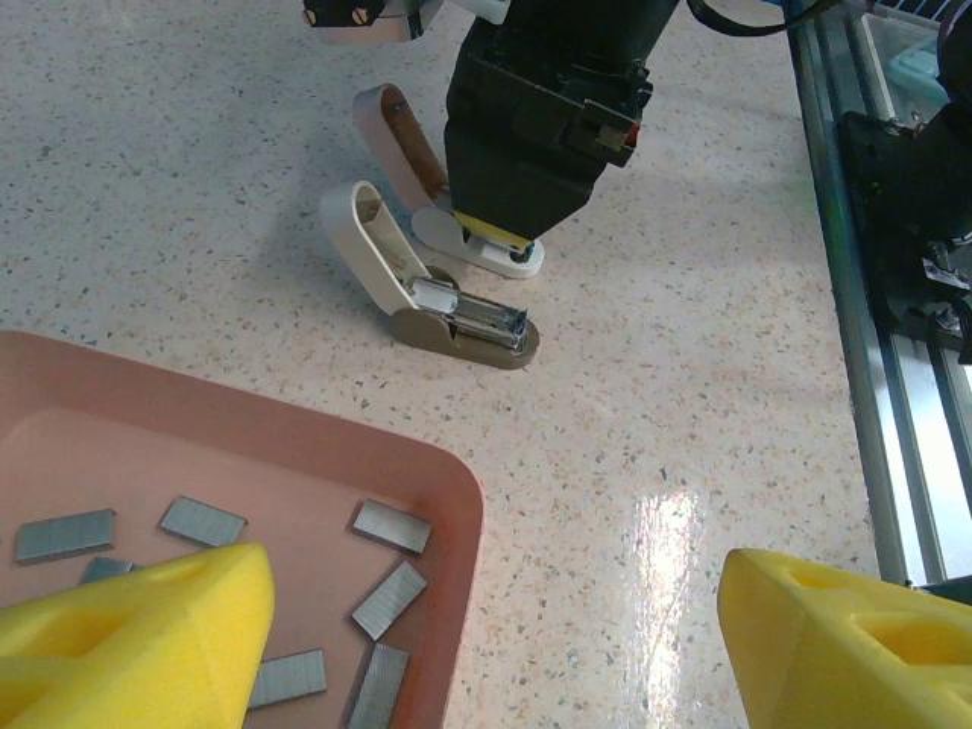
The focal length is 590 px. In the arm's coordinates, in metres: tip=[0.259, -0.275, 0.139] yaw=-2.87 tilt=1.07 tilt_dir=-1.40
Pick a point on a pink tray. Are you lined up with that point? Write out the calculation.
Pink tray: pixel (230, 407)
Going straight down, the gripper lands at: (437, 659)
Error right in the image ≈ -0.075 m
Error up in the image ≈ 0.075 m
Image right, in the arm's axes = (cos(yaw), sin(yaw)) = (cos(-2.87), sin(-2.87)) = (-0.963, -0.268)
Image up, in the arm's axes = (-sin(yaw), cos(yaw)) = (0.268, -0.963)
Move = error right · image right + error up · image up = -0.075 · (-0.963, -0.268) + 0.075 · (0.268, -0.963) = (0.092, -0.052) m
Target = tip + move = (0.259, -0.275) + (0.092, -0.052) = (0.351, -0.327) m
Length of the move = √(0.092² + (-0.052)²) = 0.106 m
Lined up (within 0.02 m)? 0.106 ≥ 0.02, so no
